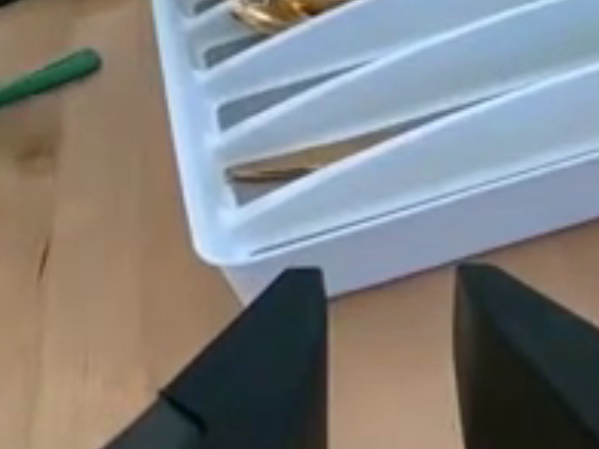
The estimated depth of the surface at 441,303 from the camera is 0.427 m.
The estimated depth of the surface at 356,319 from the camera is 0.429 m.
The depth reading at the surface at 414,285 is 0.437 m.
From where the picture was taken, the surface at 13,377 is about 0.445 m away.
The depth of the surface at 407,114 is 0.500 m.
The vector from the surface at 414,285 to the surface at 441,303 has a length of 0.016 m.
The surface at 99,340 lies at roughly 0.450 m from the camera.
